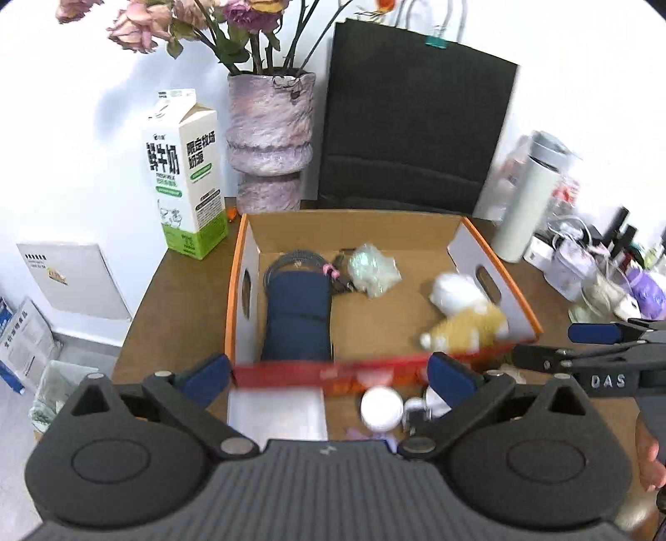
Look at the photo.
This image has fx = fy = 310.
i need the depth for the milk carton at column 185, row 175 32.3 centimetres
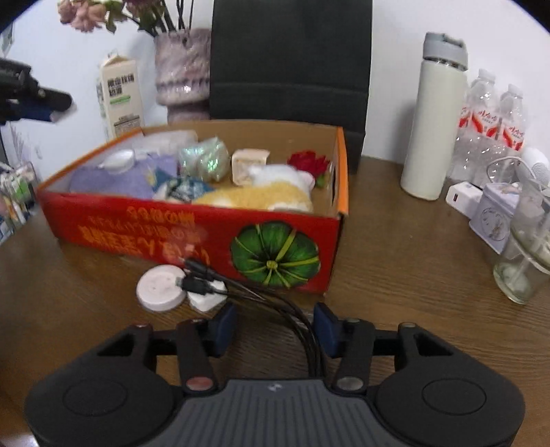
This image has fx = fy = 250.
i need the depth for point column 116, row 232 18.4 centimetres
